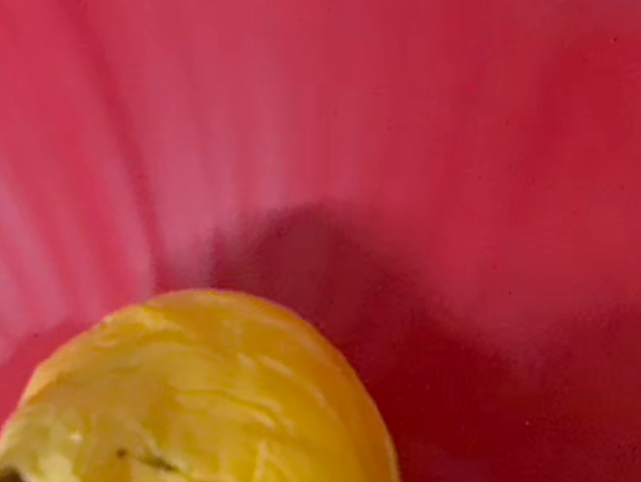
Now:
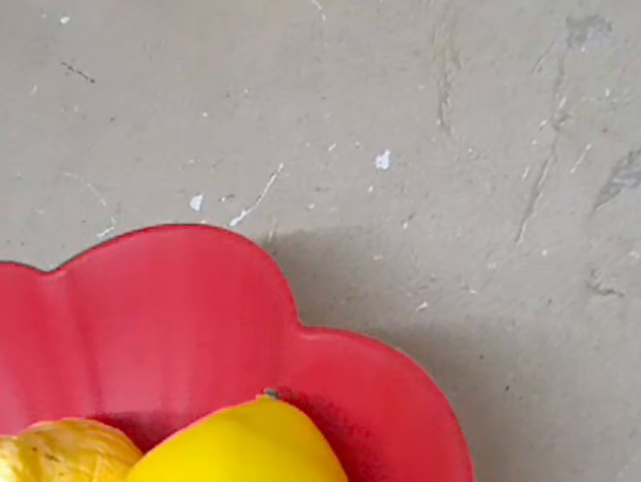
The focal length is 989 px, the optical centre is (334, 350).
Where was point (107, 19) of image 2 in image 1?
out of view
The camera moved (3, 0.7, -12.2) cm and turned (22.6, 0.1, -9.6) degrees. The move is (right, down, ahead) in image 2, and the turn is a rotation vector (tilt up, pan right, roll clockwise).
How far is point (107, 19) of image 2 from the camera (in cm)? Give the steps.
Match in image 1: out of view, so can't triangulate
Depth ≈ 46.1 cm
